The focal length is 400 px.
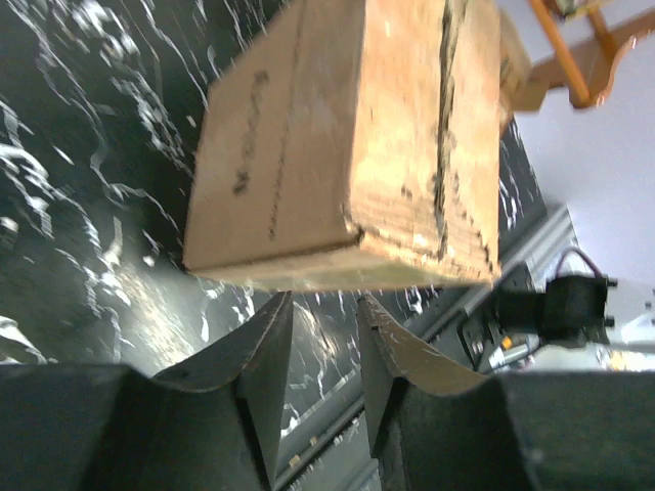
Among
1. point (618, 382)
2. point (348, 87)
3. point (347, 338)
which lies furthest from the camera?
point (347, 338)

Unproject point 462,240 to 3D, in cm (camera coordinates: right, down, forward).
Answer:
(6.5, -0.4, 19.4)

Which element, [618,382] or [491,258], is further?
[491,258]

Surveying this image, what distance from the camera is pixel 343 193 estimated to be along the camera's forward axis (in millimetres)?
158

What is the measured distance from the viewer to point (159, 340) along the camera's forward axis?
12.25 inches

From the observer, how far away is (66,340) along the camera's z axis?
0.903 ft

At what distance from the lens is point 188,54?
348 mm

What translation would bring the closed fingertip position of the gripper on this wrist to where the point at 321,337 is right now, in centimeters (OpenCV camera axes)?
(-0.5, 6.9, 25.3)

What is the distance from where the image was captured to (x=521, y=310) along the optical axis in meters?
0.537

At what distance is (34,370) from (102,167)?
0.311 m

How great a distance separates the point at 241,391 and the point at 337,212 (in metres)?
0.099

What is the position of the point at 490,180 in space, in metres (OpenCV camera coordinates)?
(0.088, -0.037, 0.216)

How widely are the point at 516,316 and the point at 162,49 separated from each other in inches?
20.40

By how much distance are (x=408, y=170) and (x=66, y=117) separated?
26.0 centimetres

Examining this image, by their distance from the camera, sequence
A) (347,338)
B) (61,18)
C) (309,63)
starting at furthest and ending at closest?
(347,338)
(61,18)
(309,63)

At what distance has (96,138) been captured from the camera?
0.299 metres

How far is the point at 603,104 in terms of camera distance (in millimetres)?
627

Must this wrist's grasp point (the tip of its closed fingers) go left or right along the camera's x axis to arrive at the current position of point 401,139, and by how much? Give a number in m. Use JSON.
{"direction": "right", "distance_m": 0.034}

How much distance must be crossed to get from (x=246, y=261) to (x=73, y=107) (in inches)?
7.46

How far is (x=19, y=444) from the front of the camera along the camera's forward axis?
0.099ft

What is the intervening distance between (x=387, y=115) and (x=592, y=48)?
0.508 meters

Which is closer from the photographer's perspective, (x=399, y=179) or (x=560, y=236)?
(x=399, y=179)

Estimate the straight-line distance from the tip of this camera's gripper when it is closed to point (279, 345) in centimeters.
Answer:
3.2

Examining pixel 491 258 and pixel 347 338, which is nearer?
pixel 491 258

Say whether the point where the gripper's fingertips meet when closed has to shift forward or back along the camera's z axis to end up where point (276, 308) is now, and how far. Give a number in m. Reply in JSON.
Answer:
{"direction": "back", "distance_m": 0.024}

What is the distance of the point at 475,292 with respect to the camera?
560mm

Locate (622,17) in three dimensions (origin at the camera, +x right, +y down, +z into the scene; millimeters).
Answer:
(378, -298, 509)
